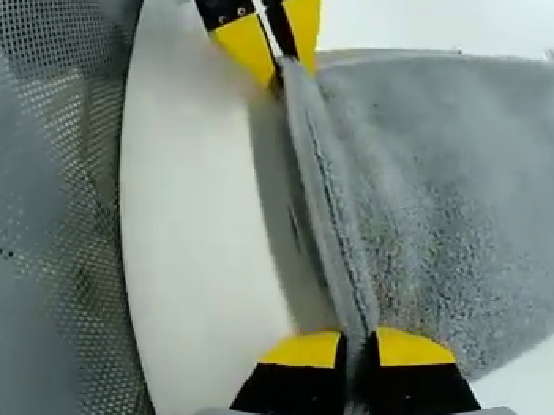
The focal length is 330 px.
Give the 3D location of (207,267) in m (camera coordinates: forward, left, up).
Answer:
(0.142, 0.031, -0.026)

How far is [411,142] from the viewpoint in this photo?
0.151m

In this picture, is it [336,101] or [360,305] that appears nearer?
[360,305]

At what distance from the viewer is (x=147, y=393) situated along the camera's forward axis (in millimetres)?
123

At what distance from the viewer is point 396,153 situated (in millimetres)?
149

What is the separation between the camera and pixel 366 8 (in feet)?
0.676

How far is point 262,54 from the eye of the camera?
143 millimetres

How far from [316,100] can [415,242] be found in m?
0.082

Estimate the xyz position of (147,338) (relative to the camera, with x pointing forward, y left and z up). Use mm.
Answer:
(130, 58, -56)

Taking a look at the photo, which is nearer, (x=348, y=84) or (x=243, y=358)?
(x=243, y=358)

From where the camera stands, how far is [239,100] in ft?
0.563

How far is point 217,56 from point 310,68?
6.1cm

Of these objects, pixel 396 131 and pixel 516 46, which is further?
pixel 516 46

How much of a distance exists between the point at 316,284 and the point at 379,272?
28mm

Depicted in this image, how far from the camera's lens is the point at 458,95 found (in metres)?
0.164

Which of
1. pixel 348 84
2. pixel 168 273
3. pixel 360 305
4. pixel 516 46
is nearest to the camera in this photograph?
pixel 360 305

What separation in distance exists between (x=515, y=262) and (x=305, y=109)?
0.125 meters

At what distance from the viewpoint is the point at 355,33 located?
0.194m

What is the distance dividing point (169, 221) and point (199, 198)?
0.018 m

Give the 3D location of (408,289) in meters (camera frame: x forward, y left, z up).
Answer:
(0.125, -0.052, -0.034)

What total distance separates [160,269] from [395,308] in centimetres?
10.1

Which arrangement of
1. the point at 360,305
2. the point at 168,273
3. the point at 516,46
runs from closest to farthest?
the point at 360,305 < the point at 168,273 < the point at 516,46

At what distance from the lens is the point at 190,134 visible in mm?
163
